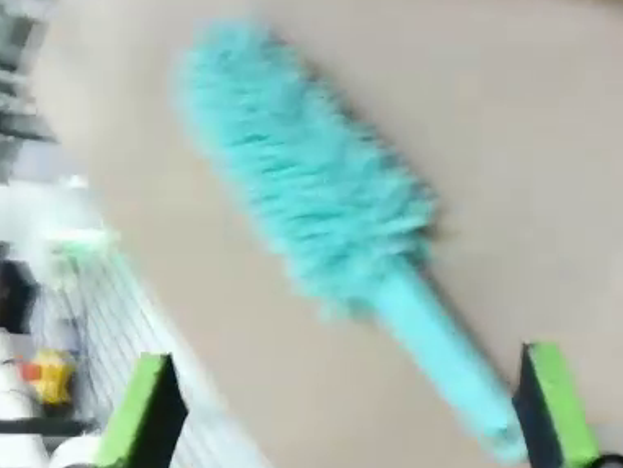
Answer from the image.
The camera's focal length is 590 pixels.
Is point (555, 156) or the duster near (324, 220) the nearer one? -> Point (555, 156) is in front.
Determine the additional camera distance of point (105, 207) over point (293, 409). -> Looks like 25.7 cm.
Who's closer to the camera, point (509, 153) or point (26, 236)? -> It's point (509, 153).
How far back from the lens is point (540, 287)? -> That's 31.5 cm.
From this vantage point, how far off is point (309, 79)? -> 46.4 cm, roughly.
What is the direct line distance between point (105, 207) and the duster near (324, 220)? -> My estimate is 40.0 cm.
